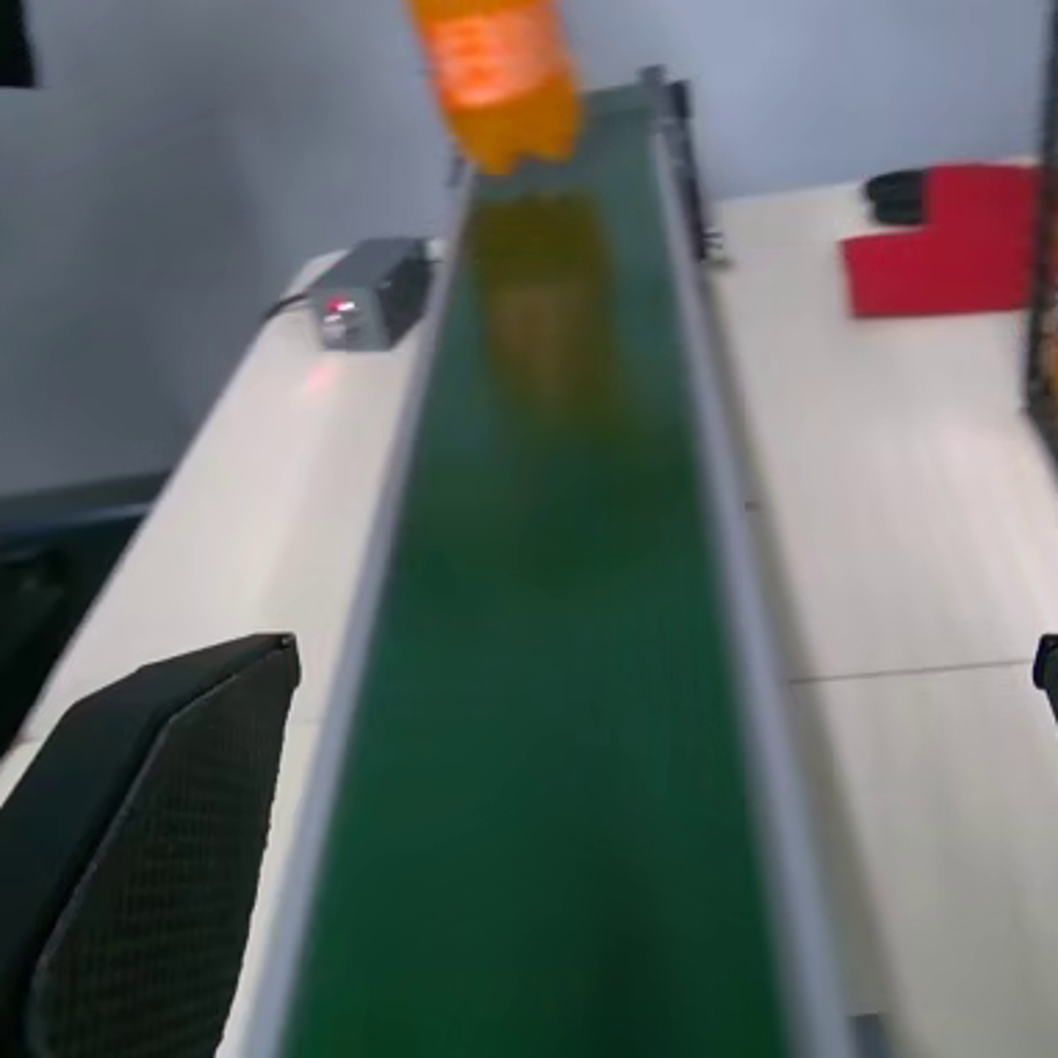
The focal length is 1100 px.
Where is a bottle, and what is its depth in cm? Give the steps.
Location: (491, 34)
Edge pixels: (422, 48), (557, 15)
Apparent span = √((557 - 422)² + (48 - 15)²) = 139 px
Physical span ≈ 6.1 cm
Distance from the camera = focal length × physical span / apparent span = 1100 × 6.1 / 139 = 48.3 cm
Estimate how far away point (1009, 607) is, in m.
0.325
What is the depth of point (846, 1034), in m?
0.155
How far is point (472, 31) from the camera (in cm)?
46.8
